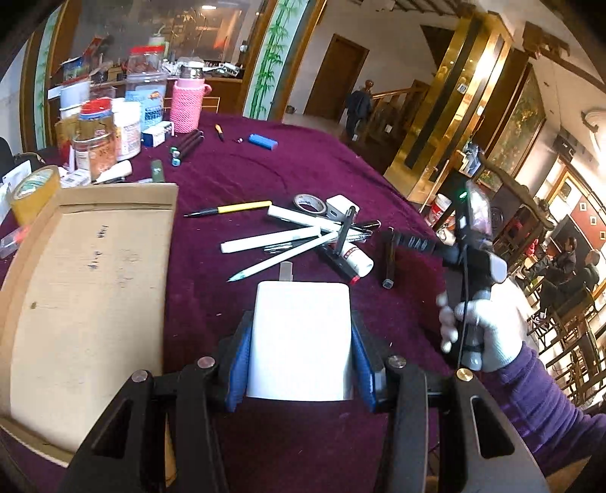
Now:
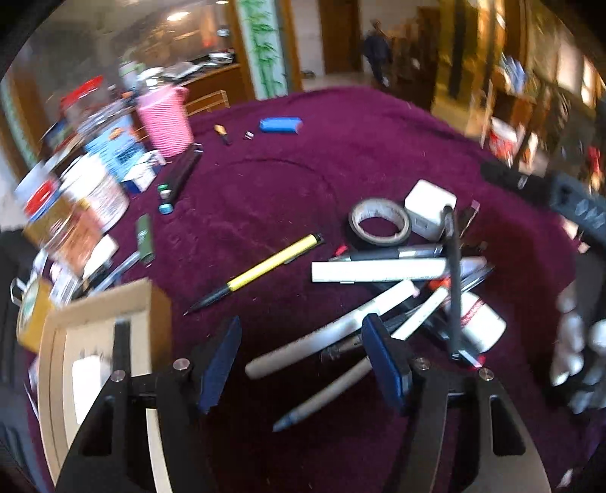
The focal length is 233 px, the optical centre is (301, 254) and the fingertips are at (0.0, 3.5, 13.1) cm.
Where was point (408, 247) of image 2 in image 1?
[322, 217]
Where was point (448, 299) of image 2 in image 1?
[336, 240]
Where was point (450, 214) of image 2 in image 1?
[352, 209]
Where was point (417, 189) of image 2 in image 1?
[336, 197]
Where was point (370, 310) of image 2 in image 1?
[294, 232]
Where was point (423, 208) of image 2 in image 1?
[336, 204]
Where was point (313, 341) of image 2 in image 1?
[262, 240]
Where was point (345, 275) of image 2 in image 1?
[285, 216]
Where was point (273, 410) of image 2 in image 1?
[231, 270]
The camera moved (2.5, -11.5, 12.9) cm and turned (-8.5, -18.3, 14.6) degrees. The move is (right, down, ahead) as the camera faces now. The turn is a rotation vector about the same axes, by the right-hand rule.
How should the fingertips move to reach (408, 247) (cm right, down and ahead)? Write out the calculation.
Same point in image 1: (322, 217)
Lens distortion: small
With the camera's turn undone = (322, 217) rotated by (8.5, 18.3, -14.6) degrees = (387, 161)
Parallax in y = 161 - 247 = -86 px
Pixels from centre = 161 - 254 = -93 px
Depth = (focal length × move down - pixels from centre × move ahead) / parallax = (233 × (-11.5) - (-93) × 12.9) / (-86) = (-2679.5 - (-1199.7)) / (-86) = -1479.8 / (-86) = 17.2 cm
Right of the camera ≈ 8.6 cm
Down from the camera ≈ -0.6 cm
Offset = (right, down, depth) - fingertips = (8.6, -0.6, 17.2) - (0.0, 3.5, 13.1) = (8.6, -4.1, 4.1) cm
Would the fingertips close on that exact spot? no
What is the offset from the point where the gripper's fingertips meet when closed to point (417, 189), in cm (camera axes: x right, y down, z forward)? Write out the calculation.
Same point in image 1: (336, 197)
Lens distortion: too large to triangulate
Depth by eye ≈ 20.7 cm
Right of the camera ≈ 11.6 cm
Down from the camera ≈ -6.6 cm
Offset = (right, down, depth) - fingertips = (11.6, -6.6, 20.7) - (0.0, 3.5, 13.1) = (11.6, -10.1, 7.6) cm
Would the fingertips close on that exact spot? no
